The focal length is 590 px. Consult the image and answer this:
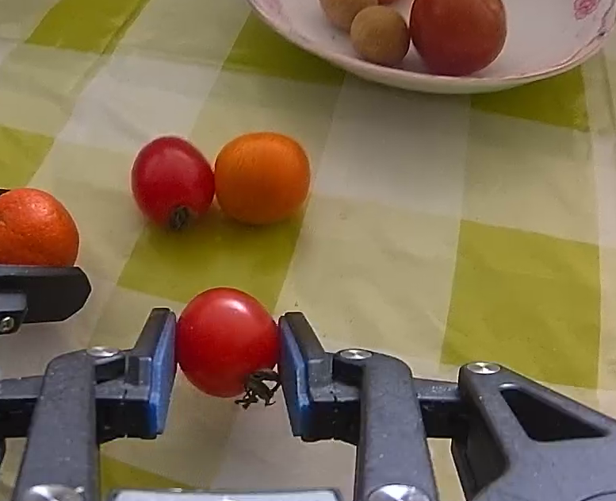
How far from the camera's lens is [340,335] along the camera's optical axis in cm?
18.8

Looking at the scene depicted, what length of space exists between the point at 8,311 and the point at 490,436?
121 millimetres

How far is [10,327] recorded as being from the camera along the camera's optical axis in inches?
5.68

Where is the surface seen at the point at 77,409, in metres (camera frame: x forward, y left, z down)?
(0.077, 0.032, 0.023)

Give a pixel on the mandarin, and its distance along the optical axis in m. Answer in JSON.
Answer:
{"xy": [25, 229], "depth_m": 0.161}

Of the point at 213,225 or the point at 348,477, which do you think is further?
the point at 213,225

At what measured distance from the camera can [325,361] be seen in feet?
0.360

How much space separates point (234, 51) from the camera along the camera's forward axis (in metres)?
0.261

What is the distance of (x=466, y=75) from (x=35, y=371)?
197 mm

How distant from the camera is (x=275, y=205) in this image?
0.646 ft

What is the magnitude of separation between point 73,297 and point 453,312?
4.75 inches

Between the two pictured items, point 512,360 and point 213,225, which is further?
point 213,225

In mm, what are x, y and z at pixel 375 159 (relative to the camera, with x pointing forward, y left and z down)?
(226, -26, -35)

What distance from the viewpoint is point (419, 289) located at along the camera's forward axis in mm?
196

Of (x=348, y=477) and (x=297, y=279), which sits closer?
(x=348, y=477)

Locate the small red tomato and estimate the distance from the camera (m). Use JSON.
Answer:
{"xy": [225, 340], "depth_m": 0.132}

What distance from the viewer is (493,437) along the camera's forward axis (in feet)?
0.242

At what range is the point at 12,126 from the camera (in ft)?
0.771

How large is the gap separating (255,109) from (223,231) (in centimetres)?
6.2
